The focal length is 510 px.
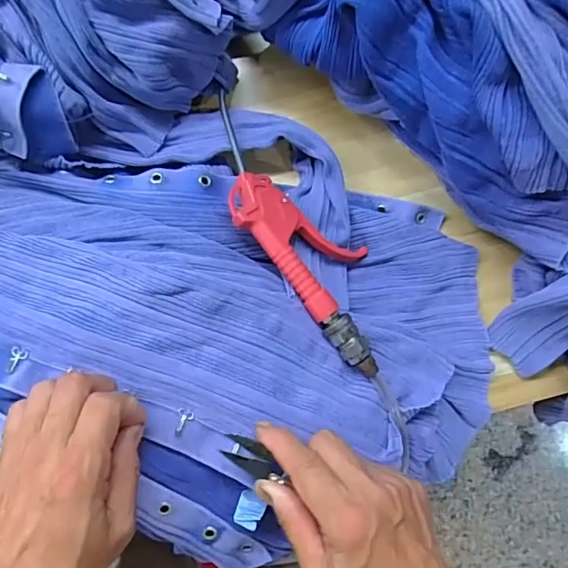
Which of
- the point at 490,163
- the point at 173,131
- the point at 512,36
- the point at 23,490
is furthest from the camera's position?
the point at 173,131

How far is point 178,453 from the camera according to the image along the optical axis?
1.129 ft

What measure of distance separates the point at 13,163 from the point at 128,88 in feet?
0.353

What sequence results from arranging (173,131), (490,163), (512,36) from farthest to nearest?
1. (173,131)
2. (490,163)
3. (512,36)

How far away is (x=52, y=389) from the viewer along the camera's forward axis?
0.969ft

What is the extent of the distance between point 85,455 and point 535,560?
1.203 m

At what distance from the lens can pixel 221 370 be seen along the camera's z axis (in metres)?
0.355

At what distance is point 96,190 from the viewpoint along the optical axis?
395mm

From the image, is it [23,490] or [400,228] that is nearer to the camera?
[23,490]

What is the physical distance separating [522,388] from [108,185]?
38.4 centimetres

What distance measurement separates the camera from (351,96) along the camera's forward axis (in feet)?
1.382

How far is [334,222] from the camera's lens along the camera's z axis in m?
0.424

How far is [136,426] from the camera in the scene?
0.316m

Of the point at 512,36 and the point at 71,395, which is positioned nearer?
the point at 71,395

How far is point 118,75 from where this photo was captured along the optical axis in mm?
382

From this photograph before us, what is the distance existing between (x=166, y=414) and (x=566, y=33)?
1.175 ft

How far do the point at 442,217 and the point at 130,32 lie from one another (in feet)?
0.932

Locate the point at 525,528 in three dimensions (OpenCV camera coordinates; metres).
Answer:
(0.536, 0.541, 1.130)

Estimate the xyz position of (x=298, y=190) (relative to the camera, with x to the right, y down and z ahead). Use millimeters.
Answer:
(12, -77, 425)

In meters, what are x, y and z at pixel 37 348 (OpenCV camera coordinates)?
(-0.163, 0.042, 0.337)

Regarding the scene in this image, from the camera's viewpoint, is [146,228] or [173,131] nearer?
[146,228]

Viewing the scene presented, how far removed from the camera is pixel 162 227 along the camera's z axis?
14.67 inches

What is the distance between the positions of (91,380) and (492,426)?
1038 mm
